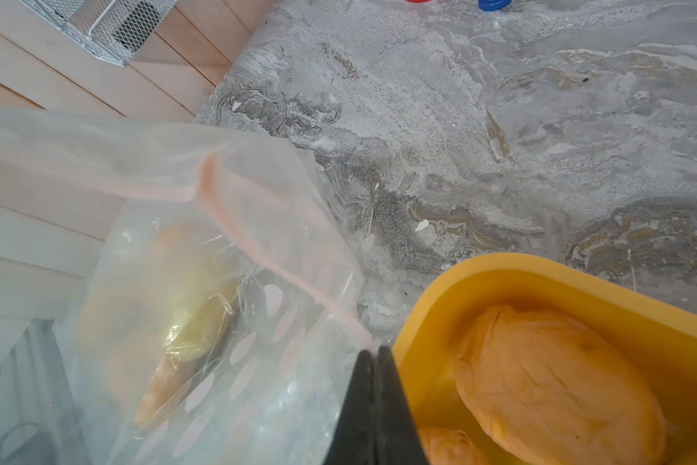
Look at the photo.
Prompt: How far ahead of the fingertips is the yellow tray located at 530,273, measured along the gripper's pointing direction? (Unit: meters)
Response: 0.053

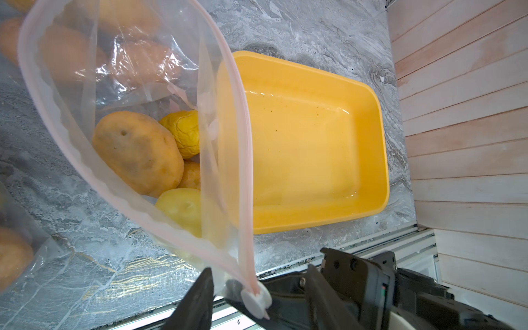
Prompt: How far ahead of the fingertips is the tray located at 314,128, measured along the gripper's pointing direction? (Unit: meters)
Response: 0.328

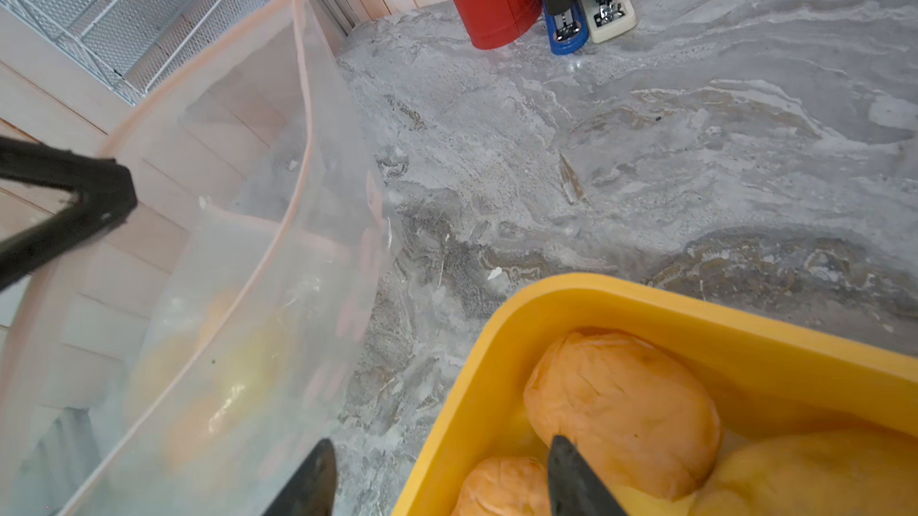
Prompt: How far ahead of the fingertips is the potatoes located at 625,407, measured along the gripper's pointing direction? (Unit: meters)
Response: 0.058

